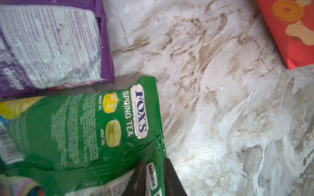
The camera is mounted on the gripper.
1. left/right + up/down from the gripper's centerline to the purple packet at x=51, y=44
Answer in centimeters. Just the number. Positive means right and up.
[-7.9, +8.7]
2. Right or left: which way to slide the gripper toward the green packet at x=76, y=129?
left
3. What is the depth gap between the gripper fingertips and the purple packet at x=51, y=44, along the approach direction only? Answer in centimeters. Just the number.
3.1
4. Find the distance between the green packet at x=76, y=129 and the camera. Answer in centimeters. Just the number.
8.0
